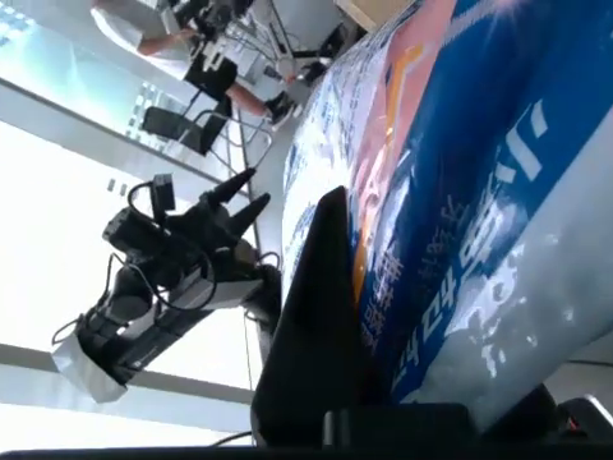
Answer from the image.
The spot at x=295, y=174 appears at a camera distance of 13.7 cm.
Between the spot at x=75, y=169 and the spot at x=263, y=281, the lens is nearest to the spot at x=263, y=281.
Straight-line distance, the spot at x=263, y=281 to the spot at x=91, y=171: 245.4 cm.
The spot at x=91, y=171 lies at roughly 267.3 cm from the camera.
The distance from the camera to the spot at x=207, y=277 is 57.1 cm.
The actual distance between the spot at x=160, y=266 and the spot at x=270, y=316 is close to 17.9 cm.
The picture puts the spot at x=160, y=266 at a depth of 55.8 cm.
